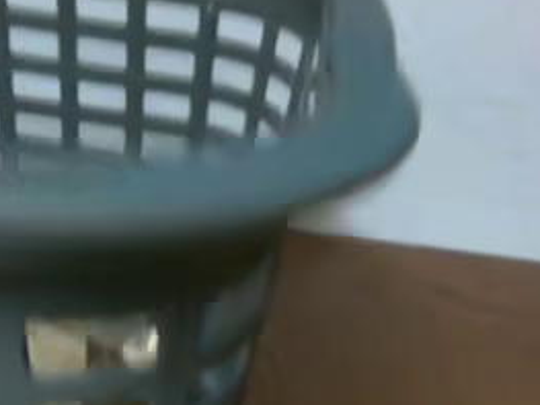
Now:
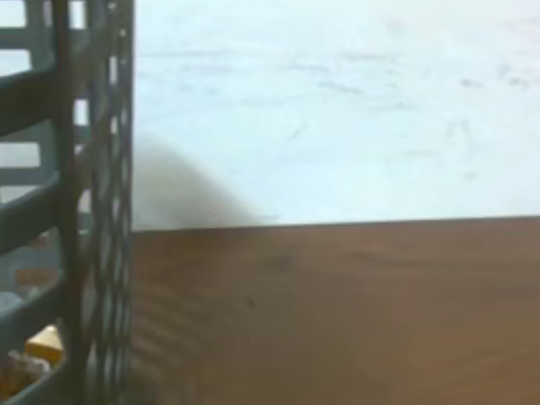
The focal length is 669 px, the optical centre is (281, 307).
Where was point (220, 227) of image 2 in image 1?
[319, 233]
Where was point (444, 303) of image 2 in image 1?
[518, 358]
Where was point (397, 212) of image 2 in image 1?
[490, 247]
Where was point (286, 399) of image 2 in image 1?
out of view
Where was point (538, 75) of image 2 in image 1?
out of view
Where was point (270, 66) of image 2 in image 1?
hidden
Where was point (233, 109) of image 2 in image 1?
hidden
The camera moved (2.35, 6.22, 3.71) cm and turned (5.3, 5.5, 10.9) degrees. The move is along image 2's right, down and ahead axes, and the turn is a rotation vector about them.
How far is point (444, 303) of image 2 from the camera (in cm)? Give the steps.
Match in image 1: (518, 358)
Lens distortion: small
With the camera's turn undone = (518, 358) rotated by (-5.3, -5.5, -10.9) degrees = (461, 379)
Parallax in y = 379 - 303 = 76 px
Pixels from centre = 379 - 307 = 72 px
Depth = (focal length * move down - pixels from centre * move ahead) / parallax = (669 * 6.22 - 72 * 3.71) / 76 = (4161.18 - 267.12) / 76 = 3894.06 / 76 = 51.2 cm
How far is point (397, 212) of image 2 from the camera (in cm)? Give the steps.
Match in image 1: (490, 247)
Lens distortion: small
With the camera's turn undone = (490, 247) rotated by (-5.3, -5.5, -10.9) degrees = (412, 278)
Parallax in y = 278 - 212 = 66 px
Pixels from centre = 278 - 307 = -29 px
Depth = (focal length * move down - pixels from centre * move ahead) / parallax = (669 * 6.22 - (-29) * 3.71) / 66 = (4161.18 - (-107.59)) / 66 = 4268.77 / 66 = 64.7 cm
